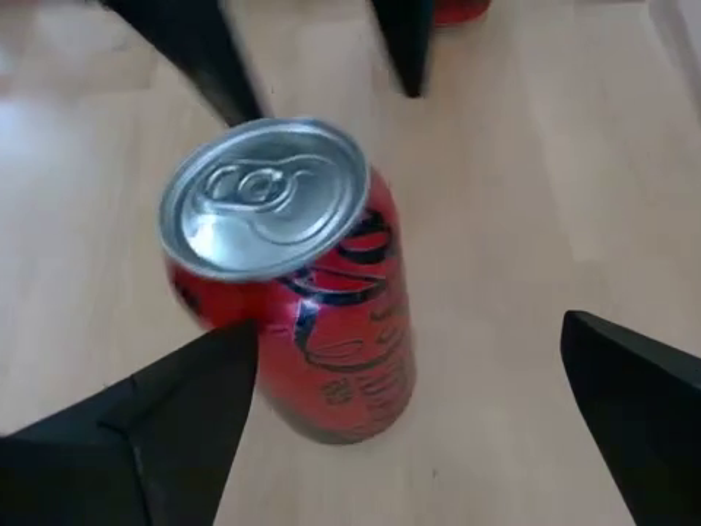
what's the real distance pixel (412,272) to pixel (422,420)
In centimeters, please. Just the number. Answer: 7.3
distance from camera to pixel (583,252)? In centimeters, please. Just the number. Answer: 24.3
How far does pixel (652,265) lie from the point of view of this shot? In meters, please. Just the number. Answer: 0.237
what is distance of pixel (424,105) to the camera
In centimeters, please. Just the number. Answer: 29.0
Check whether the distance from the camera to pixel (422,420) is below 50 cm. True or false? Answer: true
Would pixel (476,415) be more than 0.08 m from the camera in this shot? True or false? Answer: true
